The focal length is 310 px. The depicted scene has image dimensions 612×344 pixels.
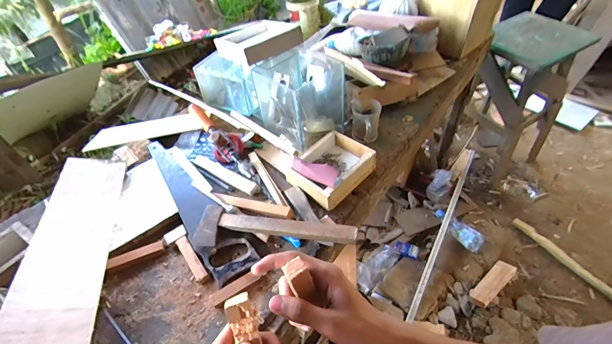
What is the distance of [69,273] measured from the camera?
509 millimetres

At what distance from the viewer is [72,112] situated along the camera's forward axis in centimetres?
226.4

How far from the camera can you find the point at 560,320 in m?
1.167

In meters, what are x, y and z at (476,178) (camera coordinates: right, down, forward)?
(0.916, 0.036, 1.678)

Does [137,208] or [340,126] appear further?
[340,126]

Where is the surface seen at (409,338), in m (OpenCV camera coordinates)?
(0.104, 0.167, 0.313)

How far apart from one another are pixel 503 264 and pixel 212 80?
132.3cm

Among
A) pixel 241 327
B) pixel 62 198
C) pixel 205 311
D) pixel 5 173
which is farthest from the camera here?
pixel 5 173

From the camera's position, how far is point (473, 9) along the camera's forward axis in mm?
962

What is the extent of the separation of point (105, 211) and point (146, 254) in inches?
5.54

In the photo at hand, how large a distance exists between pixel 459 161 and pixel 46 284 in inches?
68.69

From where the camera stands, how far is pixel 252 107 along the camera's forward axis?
89.6 centimetres

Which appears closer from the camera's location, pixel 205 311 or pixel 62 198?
pixel 205 311

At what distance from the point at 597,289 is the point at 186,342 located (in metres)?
1.577

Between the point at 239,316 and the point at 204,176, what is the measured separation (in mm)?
541

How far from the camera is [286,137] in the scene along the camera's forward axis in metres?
0.789

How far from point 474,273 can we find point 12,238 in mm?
1466

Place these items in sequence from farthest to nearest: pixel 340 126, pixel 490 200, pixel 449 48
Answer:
pixel 490 200 → pixel 449 48 → pixel 340 126

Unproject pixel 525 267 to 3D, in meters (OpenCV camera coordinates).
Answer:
(0.929, 0.405, 1.321)

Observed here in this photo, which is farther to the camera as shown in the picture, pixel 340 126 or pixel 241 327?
pixel 340 126

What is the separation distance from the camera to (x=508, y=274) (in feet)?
4.086

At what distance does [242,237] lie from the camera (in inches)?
24.65

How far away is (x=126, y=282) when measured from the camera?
58.7 cm
